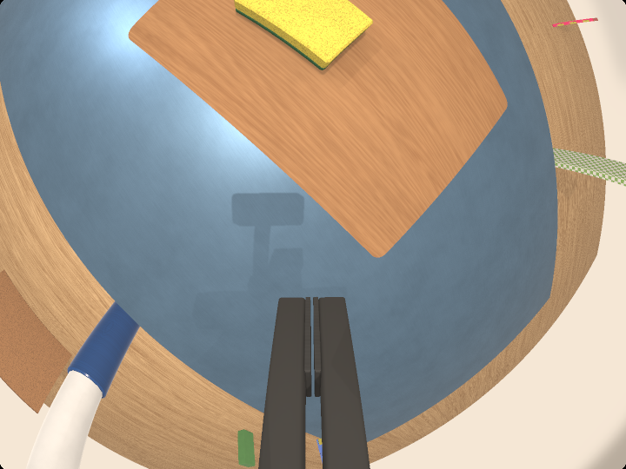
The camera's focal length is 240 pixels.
- less depth (the surface at (90,185) vs the sponge at (309,25)): The sponge at (309,25).
- sensor-to-surface at (476,78) distance: 218 mm.
- Euclidean the surface at (196,429)–the sponge at (309,25): 2587 mm.
